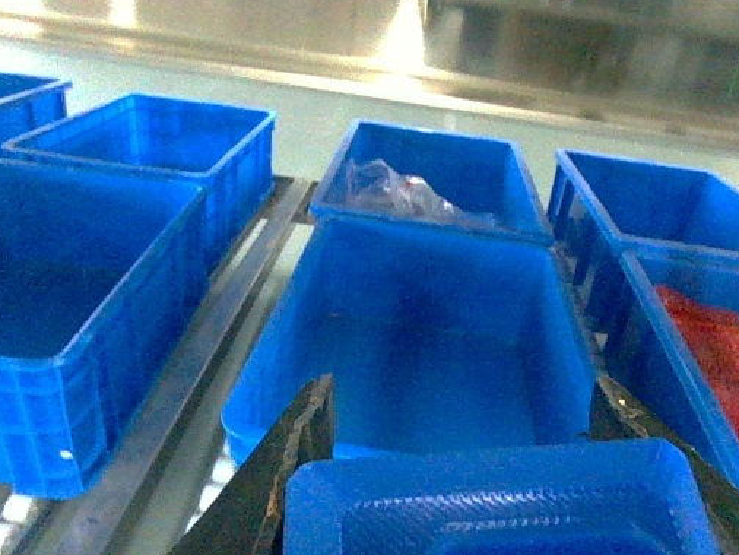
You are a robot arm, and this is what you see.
the point at 627,492 vs the point at 270,241, which is further away
The point at 270,241.

please estimate depth for the point at 19,170
About 0.858m.

Nearer to camera: the point at 362,186, or the point at 555,346?
The point at 555,346.

Need depth of the point at 253,263 from the camera.
About 0.980m.

I'd like the distance from the camera to the point at 659,544.
About 0.063m.

